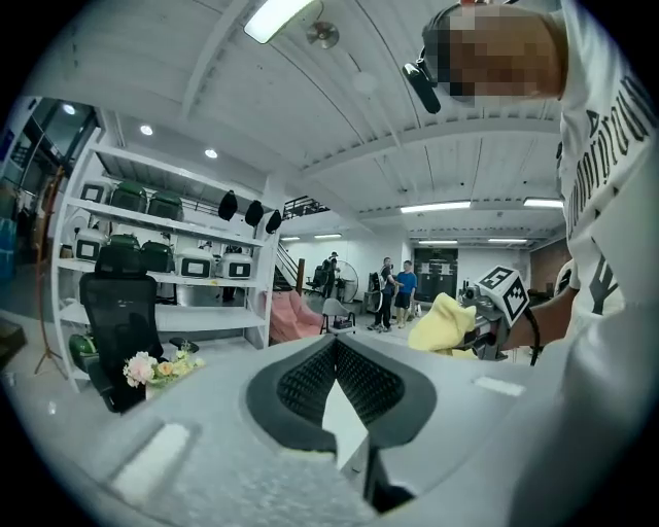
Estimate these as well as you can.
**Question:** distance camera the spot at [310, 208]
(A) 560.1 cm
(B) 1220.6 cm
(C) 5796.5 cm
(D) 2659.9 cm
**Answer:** (A)

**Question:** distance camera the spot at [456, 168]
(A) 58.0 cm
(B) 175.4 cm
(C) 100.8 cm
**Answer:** (B)

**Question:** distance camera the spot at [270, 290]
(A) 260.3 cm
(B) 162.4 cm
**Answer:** (B)

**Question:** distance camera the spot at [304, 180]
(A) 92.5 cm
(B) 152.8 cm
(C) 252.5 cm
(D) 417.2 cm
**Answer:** (C)

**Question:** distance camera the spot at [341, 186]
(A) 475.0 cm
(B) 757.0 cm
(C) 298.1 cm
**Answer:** (C)

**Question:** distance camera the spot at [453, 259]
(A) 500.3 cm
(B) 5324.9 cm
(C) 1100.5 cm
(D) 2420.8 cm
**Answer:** (A)

